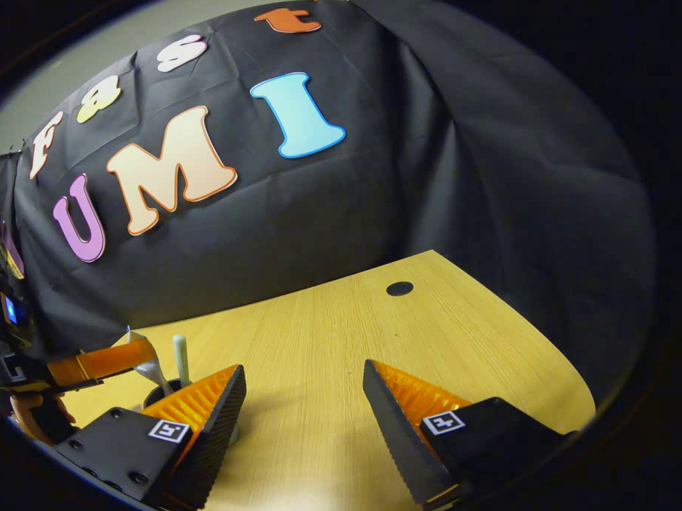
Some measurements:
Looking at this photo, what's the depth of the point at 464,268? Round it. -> ~62 cm
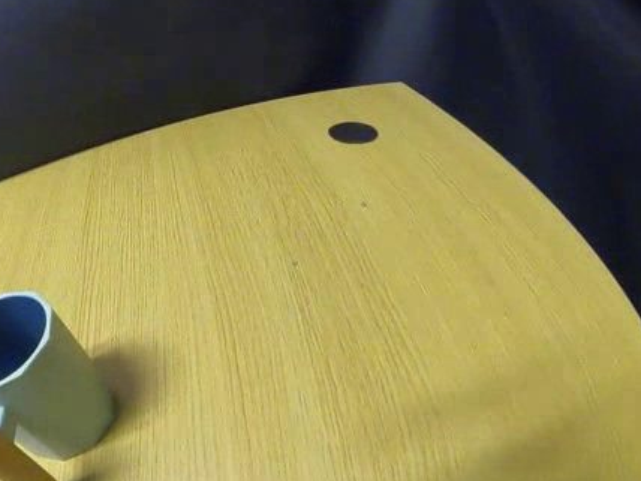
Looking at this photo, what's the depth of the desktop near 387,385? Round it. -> ~30 cm
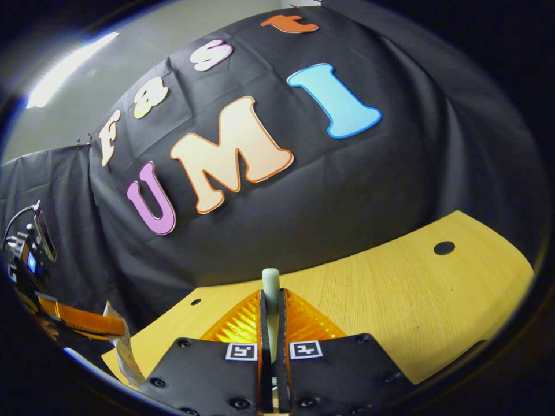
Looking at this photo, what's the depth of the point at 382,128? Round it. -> ~41 cm
